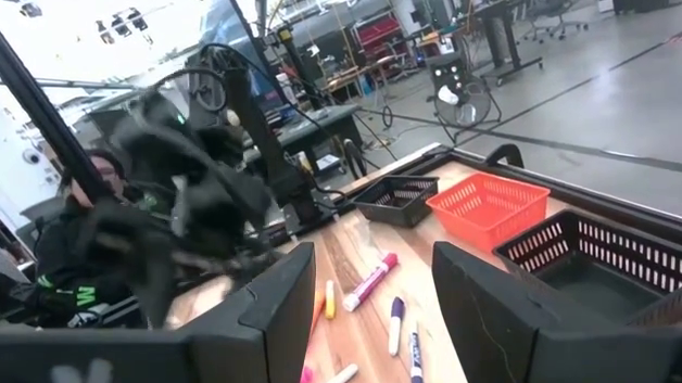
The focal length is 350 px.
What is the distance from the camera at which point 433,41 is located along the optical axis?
13.691 ft

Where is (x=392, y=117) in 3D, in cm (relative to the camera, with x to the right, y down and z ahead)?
(67.8, -96.5, 463.8)

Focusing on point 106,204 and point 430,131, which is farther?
point 430,131

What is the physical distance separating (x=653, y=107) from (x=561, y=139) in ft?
1.993

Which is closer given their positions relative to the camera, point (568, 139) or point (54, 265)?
point (54, 265)

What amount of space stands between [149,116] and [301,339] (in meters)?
0.302

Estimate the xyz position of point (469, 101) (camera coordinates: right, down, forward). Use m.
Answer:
(1.283, -0.896, 3.518)

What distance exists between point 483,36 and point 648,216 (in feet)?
14.946

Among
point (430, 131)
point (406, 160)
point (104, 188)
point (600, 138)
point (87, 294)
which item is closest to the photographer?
point (104, 188)

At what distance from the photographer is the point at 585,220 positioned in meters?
0.403

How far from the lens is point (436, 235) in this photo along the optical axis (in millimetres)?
589

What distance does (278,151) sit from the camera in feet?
2.379

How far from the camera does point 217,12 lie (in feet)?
3.928

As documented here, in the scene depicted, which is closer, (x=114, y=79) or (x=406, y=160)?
(x=406, y=160)

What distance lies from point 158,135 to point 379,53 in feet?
14.939

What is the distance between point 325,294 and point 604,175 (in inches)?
83.78

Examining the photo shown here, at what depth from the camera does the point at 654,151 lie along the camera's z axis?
6.638 ft

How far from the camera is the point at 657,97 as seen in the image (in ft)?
8.512

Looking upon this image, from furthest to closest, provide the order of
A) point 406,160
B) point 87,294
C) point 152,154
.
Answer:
point 87,294 > point 406,160 > point 152,154

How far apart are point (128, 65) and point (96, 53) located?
0.318 meters

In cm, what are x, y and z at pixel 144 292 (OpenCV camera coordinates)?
(-14.7, 7.6, 26.3)

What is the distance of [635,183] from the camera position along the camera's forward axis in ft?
6.034

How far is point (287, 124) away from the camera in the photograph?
149.1 centimetres
